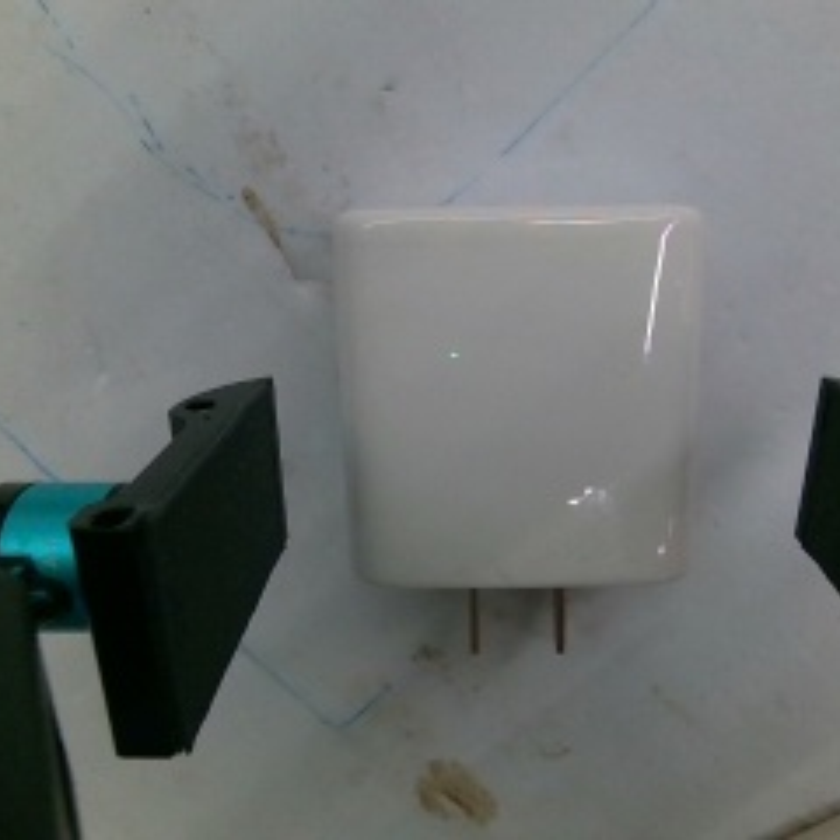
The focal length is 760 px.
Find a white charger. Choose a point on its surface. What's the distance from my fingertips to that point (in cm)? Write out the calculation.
Where the fingertips would meet: at (541, 470), depth ≈ 11.4 cm
White charger: at (519, 316), depth ≈ 9.4 cm
Forward = object depth - fingertip depth = 9.4 - 11.4 = -2.0 cm
Right of the fingertips ≈ -0.4 cm
Down from the fingertips ≈ -2.0 cm
Distance = √(forward² + right² + down²) = √((-2.0)² + (-0.4)² + (-2.0)²) = 2.9 cm
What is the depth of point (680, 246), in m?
0.092
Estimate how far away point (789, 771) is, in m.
0.136
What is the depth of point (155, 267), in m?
0.119
